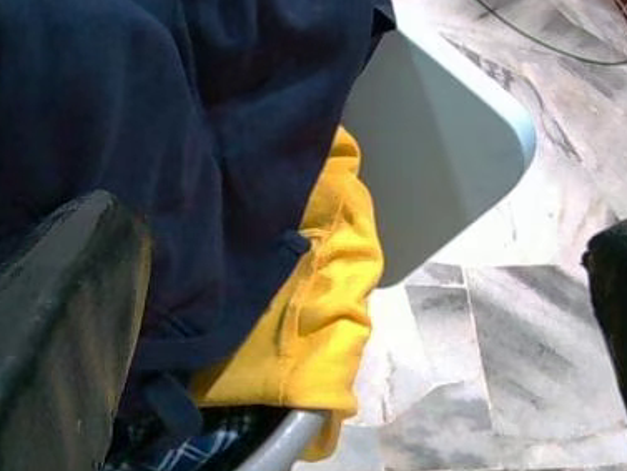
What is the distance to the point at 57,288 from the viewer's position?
0.231 ft

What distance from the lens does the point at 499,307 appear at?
1.164m

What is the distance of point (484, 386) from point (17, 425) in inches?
42.23

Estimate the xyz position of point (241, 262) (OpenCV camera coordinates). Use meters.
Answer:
(-0.033, 0.012, 0.312)

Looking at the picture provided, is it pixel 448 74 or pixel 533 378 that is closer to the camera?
pixel 448 74

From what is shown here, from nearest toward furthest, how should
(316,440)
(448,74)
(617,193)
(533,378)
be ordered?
(316,440) < (448,74) < (533,378) < (617,193)

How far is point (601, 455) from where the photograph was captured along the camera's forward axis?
3.502 feet

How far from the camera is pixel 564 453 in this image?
1.048 m

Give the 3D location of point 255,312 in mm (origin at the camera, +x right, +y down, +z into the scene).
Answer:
(-27, 36, 316)

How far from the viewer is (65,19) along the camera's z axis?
0.204 m

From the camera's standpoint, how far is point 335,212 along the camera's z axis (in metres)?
0.367

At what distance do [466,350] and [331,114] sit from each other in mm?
838

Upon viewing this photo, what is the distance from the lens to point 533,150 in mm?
410

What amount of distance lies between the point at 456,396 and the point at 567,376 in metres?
0.227

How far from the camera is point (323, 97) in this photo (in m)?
0.323

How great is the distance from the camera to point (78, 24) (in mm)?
208

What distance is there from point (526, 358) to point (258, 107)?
93.8 centimetres

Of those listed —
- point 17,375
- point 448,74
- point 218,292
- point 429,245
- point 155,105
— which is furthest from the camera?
point 429,245

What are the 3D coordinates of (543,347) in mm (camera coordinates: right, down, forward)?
(394, 191, 1148)

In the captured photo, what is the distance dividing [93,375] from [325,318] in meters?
0.262

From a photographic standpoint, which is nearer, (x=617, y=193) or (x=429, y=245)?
(x=429, y=245)

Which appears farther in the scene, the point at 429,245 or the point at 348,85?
the point at 429,245

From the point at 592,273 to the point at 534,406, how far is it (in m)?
1.061
